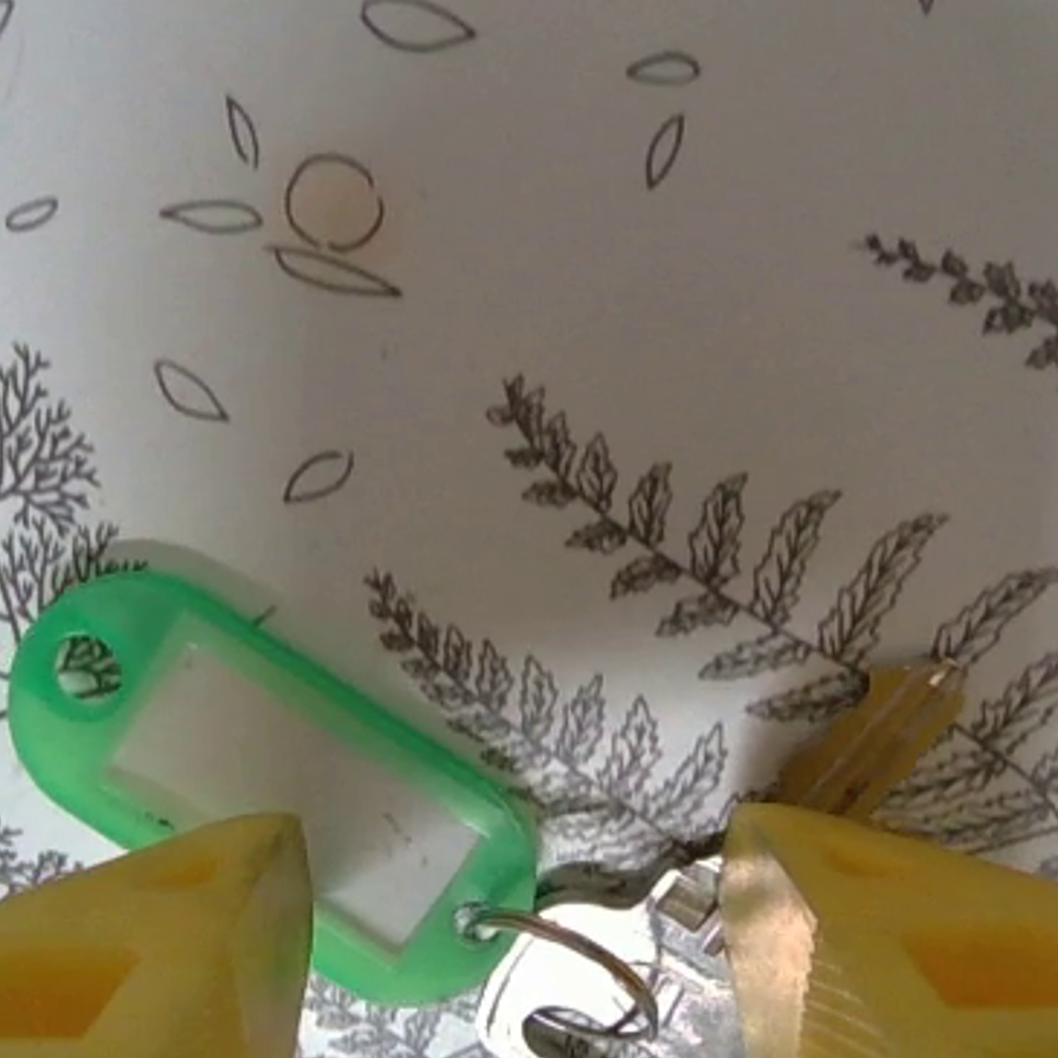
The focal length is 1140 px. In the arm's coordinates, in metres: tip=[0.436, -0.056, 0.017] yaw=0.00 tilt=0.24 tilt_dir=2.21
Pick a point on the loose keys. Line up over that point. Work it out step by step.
Loose keys: pixel (586, 1042)
Going straight down, the gripper lands at: (526, 836)
Gap right in the image ≈ 0.005 m
Gap up in the image ≈ -0.022 m
Image right, in the arm's axes = (cos(yaw), sin(yaw)) = (cos(0.00), sin(0.00)) = (1.000, 0.000)
Image up, in the arm's axes = (-sin(yaw), cos(yaw)) = (0.000, 1.000)
Move = gap right * image right + gap up * image up = 0.005 * (1.000, 0.000) + (-0.022) * (0.000, 1.000) = (0.005, -0.022) m
Goal = tip + move = (0.436, -0.056) + (0.005, -0.022) = (0.441, -0.078) m
Length of the move = sqrt(0.005^2 + (-0.022)^2) = 0.023 m
Already lined up (within 0.02 m)? 0.023 >= 0.02, so no
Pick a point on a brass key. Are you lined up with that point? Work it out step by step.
Brass key: pixel (871, 729)
Going straight down, the gripper lands at: (526, 836)
Gap right in the image ≈ 0.028 m
Gap up in the image ≈ 0.012 m
Image right, in the arm's axes = (cos(yaw), sin(yaw)) = (cos(0.00), sin(0.00)) = (1.000, 0.000)
Image up, in the arm's axes = (-sin(yaw), cos(yaw)) = (0.000, 1.000)
Move = gap right * image right + gap up * image up = 0.028 * (1.000, 0.000) + 0.012 * (0.000, 1.000) = (0.028, 0.012) m
Goal = tip + move = (0.436, -0.056) + (0.028, 0.012) = (0.464, -0.044) m
Length of the move = sqrt(0.028^2 + 0.012^2) = 0.030 m
Lined up (within 0.02 m)? 0.030 >= 0.02, so no
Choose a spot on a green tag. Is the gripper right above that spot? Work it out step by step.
Green tag: pixel (268, 752)
Going straight down, the gripper lands at: (526, 836)
Gap right in the image ≈ -0.023 m
Gap up in the image ≈ 0.007 m
Image right, in the arm's axes = (cos(yaw), sin(yaw)) = (cos(0.00), sin(0.00)) = (1.000, 0.000)
Image up, in the arm's axes = (-sin(yaw), cos(yaw)) = (0.000, 1.000)
Move = gap right * image right + gap up * image up = -0.023 * (1.000, 0.000) + 0.007 * (0.000, 1.000) = (-0.023, 0.007) m
Goal = tip + move = (0.436, -0.056) + (-0.023, 0.007) = (0.413, -0.049) m
Length of the move = sqrt((-0.023)^2 + 0.007^2) = 0.024 m
Lined up (within 0.02 m)? 0.024 >= 0.02, so no
